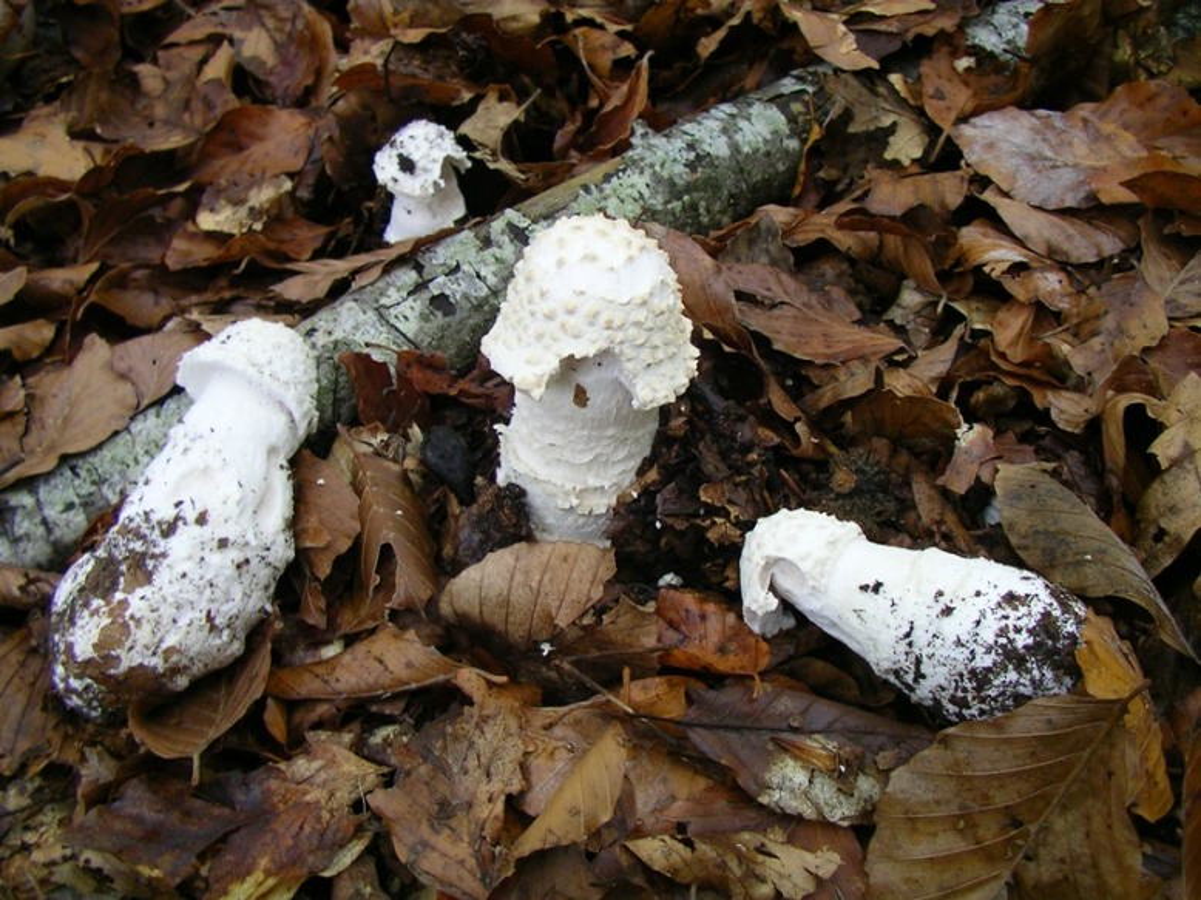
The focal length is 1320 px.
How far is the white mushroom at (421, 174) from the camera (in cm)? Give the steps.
Edges: (420, 119), (420, 238)
Real size: about 5.5 cm
Apparent size = 238 - 119 = 119 px
Depth = focal length * real size / apparent size = 1320 * 5.5 / 119 = 61.0 cm
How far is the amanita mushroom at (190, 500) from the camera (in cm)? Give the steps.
Edges: (300, 334), (89, 718)
Real size: about 13.5 cm
Apparent size = sqrt((300 - 89)^2 + (718 - 334)^2) = 438 px
Depth = focal length * real size / apparent size = 1320 * 13.5 / 438 = 40.7 cm
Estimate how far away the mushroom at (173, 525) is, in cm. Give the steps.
Edges: (301, 334), (90, 719)
Real size: about 13.5 cm
Apparent size = sqrt((301 - 90)^2 + (719 - 334)^2) = 439 px
Depth = focal length * real size / apparent size = 1320 * 13.5 / 439 = 40.6 cm
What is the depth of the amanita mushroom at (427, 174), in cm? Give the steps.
Edges: (420, 119), (420, 238)
Real size: about 5.5 cm
Apparent size = 238 - 119 = 119 px
Depth = focal length * real size / apparent size = 1320 * 5.5 / 119 = 61.0 cm
